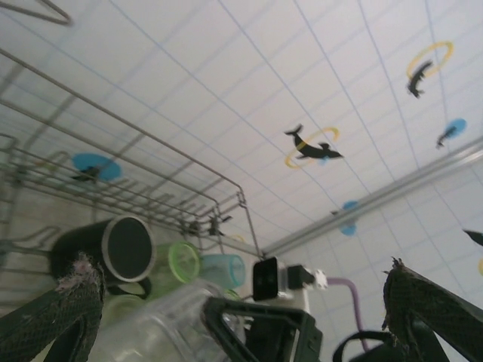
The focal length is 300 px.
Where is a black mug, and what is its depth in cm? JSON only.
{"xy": [112, 248], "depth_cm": 33.0}
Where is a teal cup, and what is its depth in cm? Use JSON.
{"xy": [223, 271], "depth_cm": 48.8}
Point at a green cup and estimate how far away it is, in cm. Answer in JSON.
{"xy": [182, 260], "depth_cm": 43.0}
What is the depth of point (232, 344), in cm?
20.2
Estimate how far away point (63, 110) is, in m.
0.419
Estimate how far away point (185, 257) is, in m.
0.438
